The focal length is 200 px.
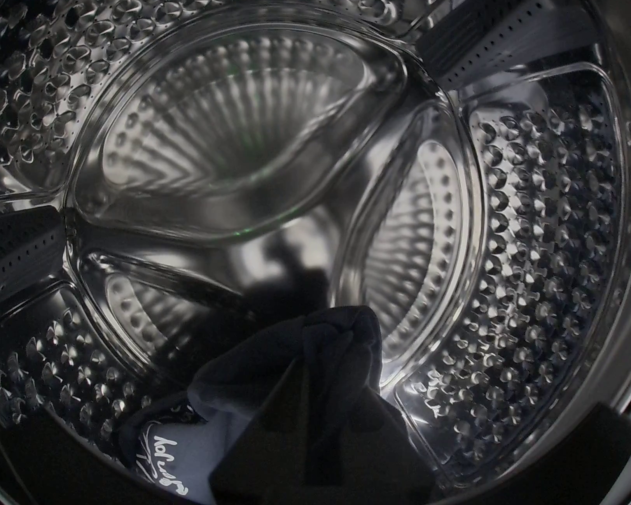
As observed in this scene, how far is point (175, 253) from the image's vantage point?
158 mm

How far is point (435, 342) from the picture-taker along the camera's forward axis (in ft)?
0.824

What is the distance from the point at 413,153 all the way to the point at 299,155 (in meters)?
0.123

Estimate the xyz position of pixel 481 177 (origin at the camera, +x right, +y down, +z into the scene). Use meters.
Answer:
(0.206, -0.092, 0.195)

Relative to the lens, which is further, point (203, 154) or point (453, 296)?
point (453, 296)

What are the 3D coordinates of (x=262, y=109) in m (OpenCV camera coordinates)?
(-0.045, -0.120, 0.145)

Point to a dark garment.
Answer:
[314,371]

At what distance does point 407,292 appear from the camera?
0.827 feet

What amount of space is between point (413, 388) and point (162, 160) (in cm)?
40.5

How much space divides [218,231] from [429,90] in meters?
0.263

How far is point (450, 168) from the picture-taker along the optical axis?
8.67 inches

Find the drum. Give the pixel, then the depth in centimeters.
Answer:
[255,123], 14.6 centimeters

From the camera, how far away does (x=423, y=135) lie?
0.594 ft

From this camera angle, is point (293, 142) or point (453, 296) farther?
point (453, 296)

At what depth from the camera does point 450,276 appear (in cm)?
25.8

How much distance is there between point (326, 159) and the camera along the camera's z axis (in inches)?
6.10

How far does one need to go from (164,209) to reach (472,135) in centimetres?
33.9

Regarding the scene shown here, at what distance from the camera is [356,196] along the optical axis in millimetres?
169
